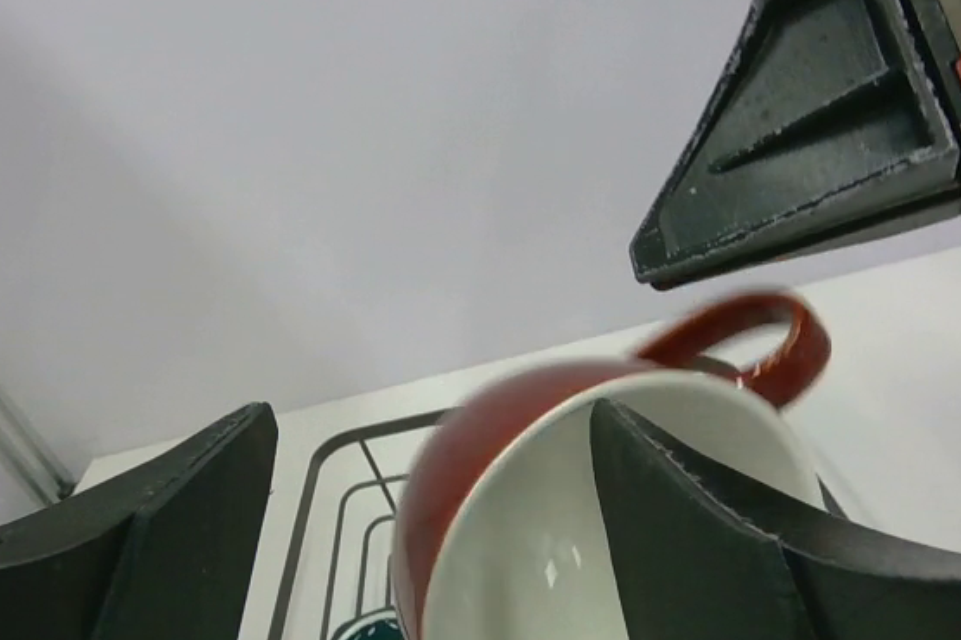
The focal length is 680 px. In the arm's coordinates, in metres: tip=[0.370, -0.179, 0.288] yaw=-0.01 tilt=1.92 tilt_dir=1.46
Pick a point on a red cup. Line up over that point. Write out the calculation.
Red cup: at (510, 614)
Spot straight below the gripper: (453, 490)
Error right in the picture ≈ 0.003 m
Error up in the picture ≈ 0.006 m (measured parallel to the ground, though from here the point appears below the landing spot)
Picture right, in the arm's axes = (cos(yaw), sin(yaw)) = (cos(-0.01), sin(-0.01)) = (1.000, -0.010)
Picture up, in the arm's axes = (-sin(yaw), cos(yaw)) = (0.010, 1.000)
Move = error right × picture right + error up × picture up = 0.003 × (1.000, -0.010) + 0.006 × (0.010, 1.000) = (0.003, 0.006) m
New position = tip + move = (0.370, -0.179) + (0.003, 0.006) = (0.373, -0.173) m
Length of the move = √(0.003² + 0.006²) = 0.007 m
Lined up before the move (within 0.02 m)? 0.007 < 0.02, so yes
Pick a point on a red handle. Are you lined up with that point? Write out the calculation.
Red handle: at (780, 377)
Spot straight below the gripper: (453, 490)
Error right in the picture ≈ 0.086 m
Error up in the picture ≈ 0.026 m
Picture right, in the arm's axes = (cos(yaw), sin(yaw)) = (cos(-0.01), sin(-0.01)) = (1.000, -0.010)
Picture up, in the arm's axes = (-sin(yaw), cos(yaw)) = (0.010, 1.000)
Move = error right × picture right + error up × picture up = 0.086 × (1.000, -0.010) + 0.026 × (0.010, 1.000) = (0.086, 0.025) m
New position = tip + move = (0.370, -0.179) + (0.086, 0.025) = (0.456, -0.154) m
Length of the move = √(0.086² + 0.025²) = 0.090 m
Lined up (within 0.02 m)? 0.090 ≥ 0.02, so no
